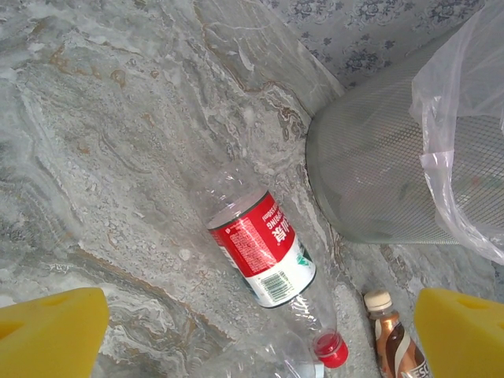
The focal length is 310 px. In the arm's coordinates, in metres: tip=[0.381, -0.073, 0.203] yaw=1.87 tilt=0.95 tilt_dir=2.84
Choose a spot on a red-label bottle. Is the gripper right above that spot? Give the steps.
Red-label bottle: pixel (264, 252)
Spot straight below the gripper: (110, 290)
Offset right in the image ≈ 0.107 m
Offset up in the image ≈ 0.030 m
Image right, in the arm's axes = (cos(yaw), sin(yaw)) = (cos(1.87), sin(1.87)) = (-0.295, 0.956)
Image up, in the arm's axes = (-sin(yaw), cos(yaw)) = (-0.956, -0.295)
Move = offset right · image right + offset up · image up = 0.107 · (-0.295, 0.956) + 0.030 · (-0.956, -0.295) = (-0.060, 0.093) m
New position = tip + move = (0.381, -0.073) + (-0.060, 0.093) = (0.321, 0.020) m
Distance to move = √((-0.060)² + 0.093²) = 0.111 m
Lined up (within 0.02 m)? 0.111 ≥ 0.02, so no
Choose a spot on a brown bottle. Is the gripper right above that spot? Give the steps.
Brown bottle: pixel (394, 346)
Spot straight below the gripper: (110, 290)
Offset right in the image ≈ 0.327 m
Offset up in the image ≈ -0.073 m
Image right, in the arm's axes = (cos(yaw), sin(yaw)) = (cos(1.87), sin(1.87)) = (-0.295, 0.956)
Image up, in the arm's axes = (-sin(yaw), cos(yaw)) = (-0.956, -0.295)
Move = offset right · image right + offset up · image up = 0.327 · (-0.295, 0.956) + (-0.073) · (-0.956, -0.295) = (-0.027, 0.334) m
New position = tip + move = (0.381, -0.073) + (-0.027, 0.334) = (0.354, 0.261) m
Distance to move = √((-0.027)² + 0.334²) = 0.335 m
Lined up (within 0.02 m)? 0.335 ≥ 0.02, so no
